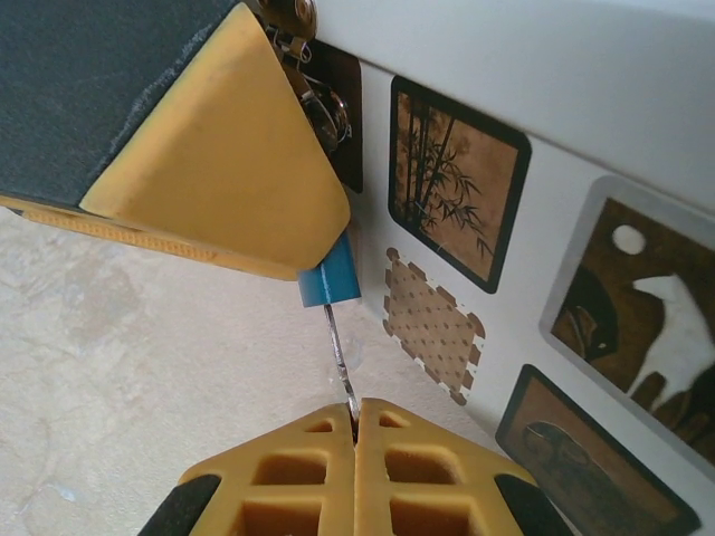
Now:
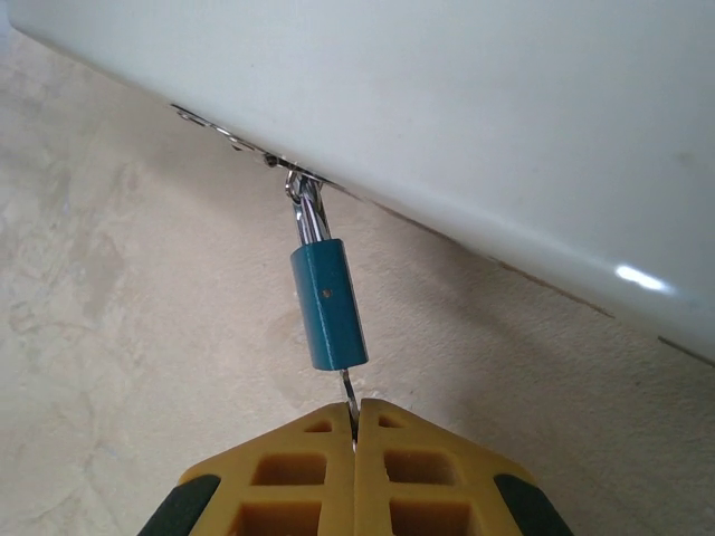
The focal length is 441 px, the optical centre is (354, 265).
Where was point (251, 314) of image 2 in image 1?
[281, 387]
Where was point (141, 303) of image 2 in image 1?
[150, 346]
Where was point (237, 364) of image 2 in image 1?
[255, 429]
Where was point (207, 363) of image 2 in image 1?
[219, 421]
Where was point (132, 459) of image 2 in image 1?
[95, 504]
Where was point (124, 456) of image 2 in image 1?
[85, 498]
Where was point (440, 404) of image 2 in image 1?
hidden
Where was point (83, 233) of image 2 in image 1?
[91, 260]
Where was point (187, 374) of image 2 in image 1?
[192, 427]
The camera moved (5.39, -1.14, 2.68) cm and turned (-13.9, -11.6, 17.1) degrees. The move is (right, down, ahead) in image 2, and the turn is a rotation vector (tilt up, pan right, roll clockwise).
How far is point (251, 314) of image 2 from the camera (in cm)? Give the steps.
In image 1: (281, 387)
Lens distortion: small
Corrected for the turn = (281, 387) rotated by (13.9, 11.6, -17.1) degrees = (393, 280)
Shift in x = 393 - 251 = 142 px
Pixels from centre = 393 - 354 = 39 px
Depth = (focal length × move right - pixels from centre × move ahead) / shift = (441 × 5.39 - 39 × 2.68) / 142 = (2376.99 - 104.52) / 142 = 2272.47 / 142 = 16.0 cm
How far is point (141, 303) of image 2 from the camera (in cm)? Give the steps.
In image 1: (150, 346)
Lens distortion: small
Corrected for the turn = (150, 346) rotated by (13.9, 11.6, -17.1) degrees = (268, 276)
Shift in x = 268 - 141 = 127 px
Pixels from centre = 268 - 354 = -86 px
Depth = (focal length × move right - pixels from centre × move ahead) / shift = (441 × 5.39 - (-86) × 2.68) / 127 = (2376.99 - (-230.48)) / 127 = 2607.47 / 127 = 20.5 cm
